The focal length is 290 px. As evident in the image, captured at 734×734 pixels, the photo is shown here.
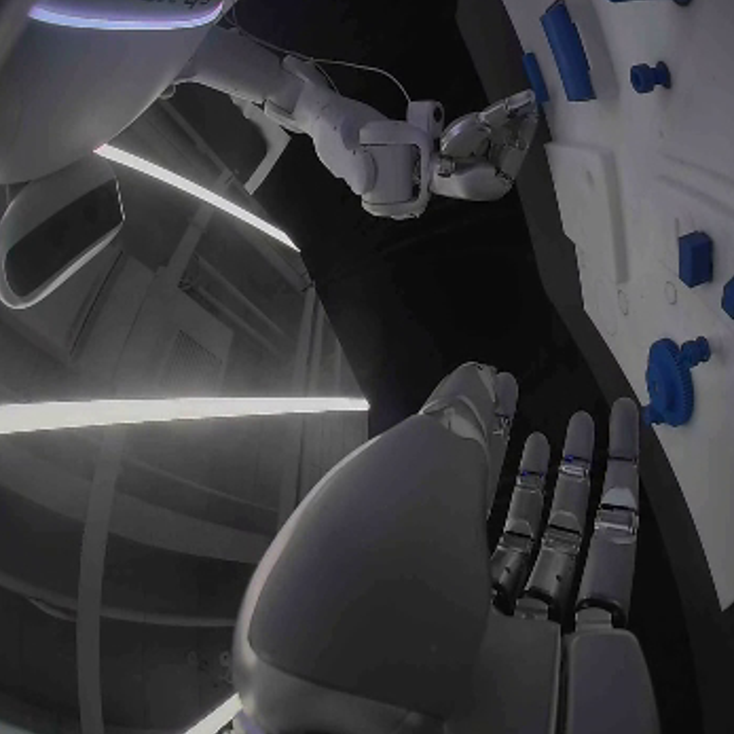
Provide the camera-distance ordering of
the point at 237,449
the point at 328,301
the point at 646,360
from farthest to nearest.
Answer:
the point at 237,449, the point at 328,301, the point at 646,360

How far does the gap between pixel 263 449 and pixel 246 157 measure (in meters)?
1.747

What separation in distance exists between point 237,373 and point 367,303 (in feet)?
4.413

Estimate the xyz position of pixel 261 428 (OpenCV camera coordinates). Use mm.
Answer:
(-909, 395, 2334)

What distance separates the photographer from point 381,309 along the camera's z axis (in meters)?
1.417

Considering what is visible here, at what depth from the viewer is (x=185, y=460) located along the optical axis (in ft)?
5.917

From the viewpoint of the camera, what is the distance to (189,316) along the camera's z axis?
202.2 centimetres

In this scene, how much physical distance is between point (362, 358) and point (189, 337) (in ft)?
4.607

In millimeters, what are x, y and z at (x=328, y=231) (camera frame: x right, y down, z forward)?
(-208, -572, 1462)

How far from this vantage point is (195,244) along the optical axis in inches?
82.84

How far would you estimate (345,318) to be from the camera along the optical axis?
5.290 ft

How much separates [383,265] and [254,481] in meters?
1.687

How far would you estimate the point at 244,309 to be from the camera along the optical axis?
8.137 ft

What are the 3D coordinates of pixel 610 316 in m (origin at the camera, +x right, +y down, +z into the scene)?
(0.283, -0.060, 0.258)

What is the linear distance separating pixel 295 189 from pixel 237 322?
131.3 centimetres

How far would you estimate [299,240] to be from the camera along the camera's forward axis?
1534 millimetres

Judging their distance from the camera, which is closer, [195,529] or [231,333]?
[195,529]

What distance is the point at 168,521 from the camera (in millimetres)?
1464

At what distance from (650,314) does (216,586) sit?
2545 millimetres

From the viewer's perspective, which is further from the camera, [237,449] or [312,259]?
[237,449]

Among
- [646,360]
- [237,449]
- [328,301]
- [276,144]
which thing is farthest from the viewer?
[237,449]

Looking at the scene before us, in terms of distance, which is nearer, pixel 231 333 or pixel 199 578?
pixel 199 578

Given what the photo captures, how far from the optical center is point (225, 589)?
1.812 m
